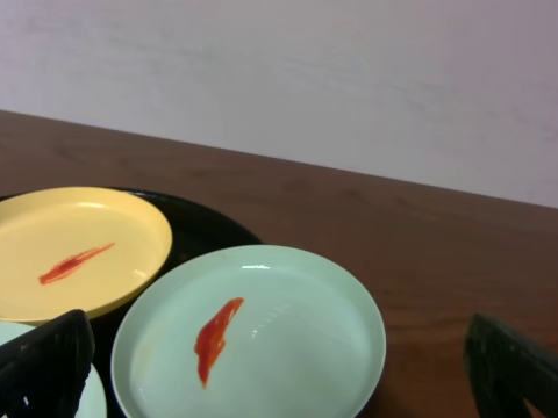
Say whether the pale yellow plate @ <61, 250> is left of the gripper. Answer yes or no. Yes
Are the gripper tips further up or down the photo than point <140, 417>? Up
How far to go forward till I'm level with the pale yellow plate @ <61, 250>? 0.22 m
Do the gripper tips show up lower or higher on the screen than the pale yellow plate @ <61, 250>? Lower
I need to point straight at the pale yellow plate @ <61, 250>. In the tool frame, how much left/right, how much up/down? 0.20 m to the left; 0.11 m down
